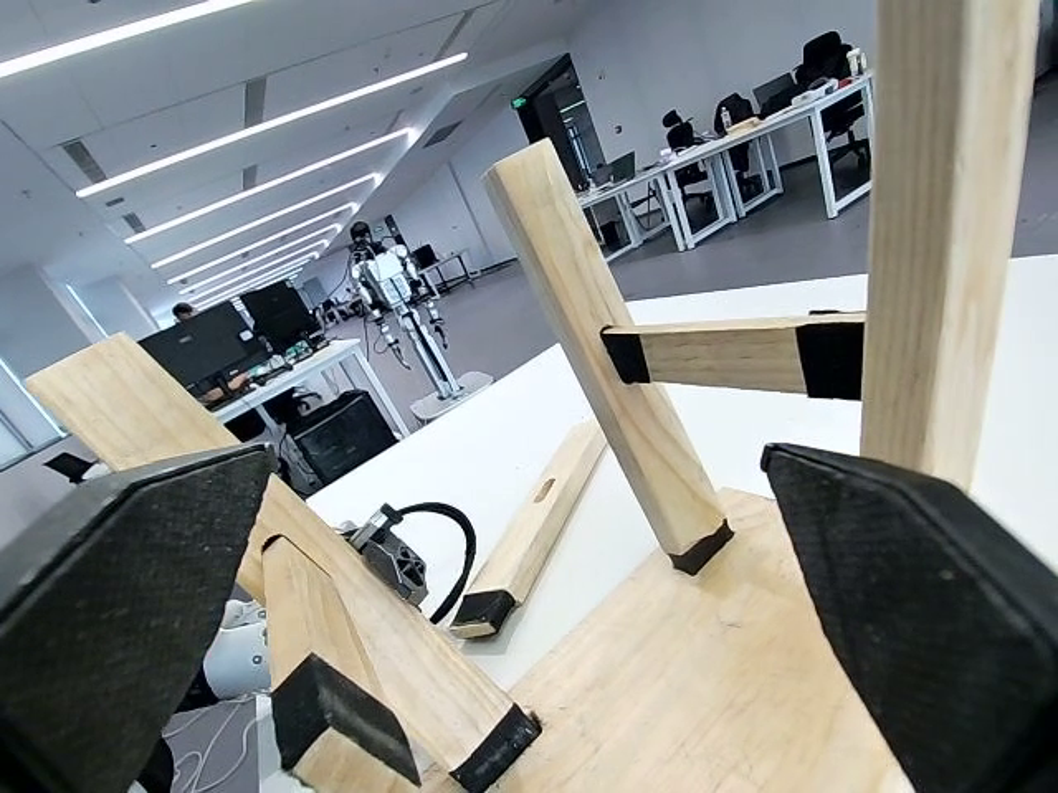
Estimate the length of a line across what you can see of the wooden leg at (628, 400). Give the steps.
True span ≈ 22.8 cm
Endpoints: (514, 156), (705, 563)
Apparent span = √((705 − 514)² + (563 − 156)²) = 450 px
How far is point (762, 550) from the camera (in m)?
0.268
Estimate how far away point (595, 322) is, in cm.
24.0
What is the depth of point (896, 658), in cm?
6.4
